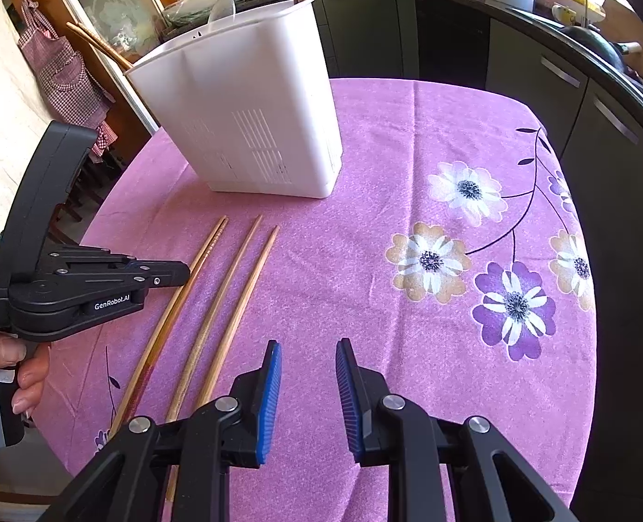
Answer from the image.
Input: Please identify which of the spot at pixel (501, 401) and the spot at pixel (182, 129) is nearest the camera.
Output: the spot at pixel (501, 401)
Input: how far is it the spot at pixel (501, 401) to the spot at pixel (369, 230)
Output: approximately 15.4 cm
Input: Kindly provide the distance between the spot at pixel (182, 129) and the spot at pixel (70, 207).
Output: approximately 243.6 cm
